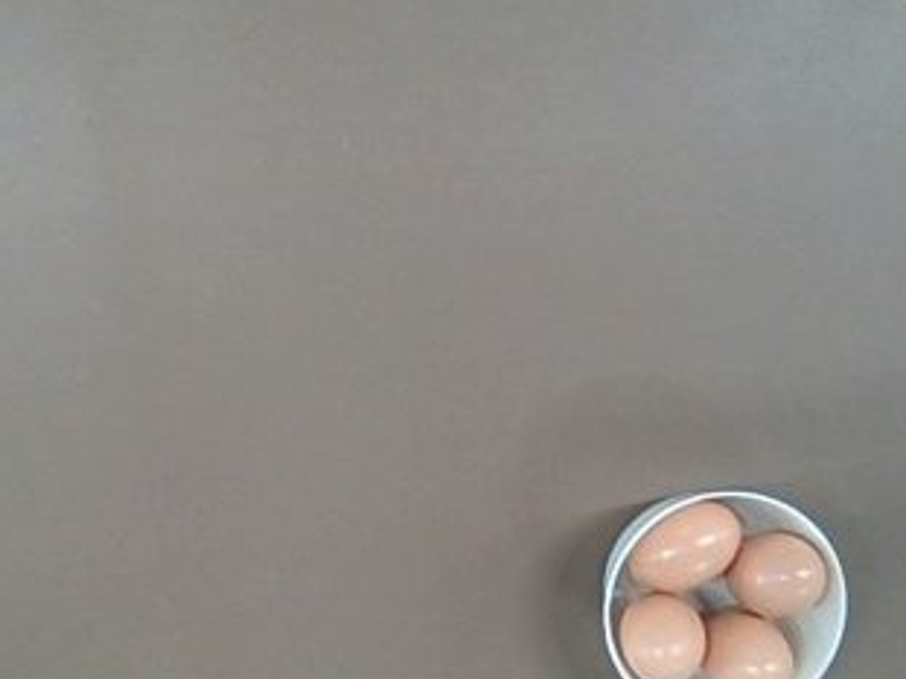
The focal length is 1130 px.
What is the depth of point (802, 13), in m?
0.553
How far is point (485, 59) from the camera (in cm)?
55.6
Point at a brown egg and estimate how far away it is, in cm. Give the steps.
Pixel: (776, 575)
Opposite edges: (729, 574), (825, 574)
Apparent size = 825 − 729 = 96 px
Physical size ≈ 4.4 cm
Distance = focal length × physical size / apparent size = 1130 × 4.4 / 96 = 51.8 cm
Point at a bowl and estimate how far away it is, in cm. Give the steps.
Pixel: (817, 633)
Opposite edges: (601, 609), (846, 609)
Apparent size = 846 − 601 = 245 px
Physical size ≈ 11.7 cm
Distance = focal length × physical size / apparent size = 1130 × 11.7 / 245 = 54.0 cm
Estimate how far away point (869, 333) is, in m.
0.570
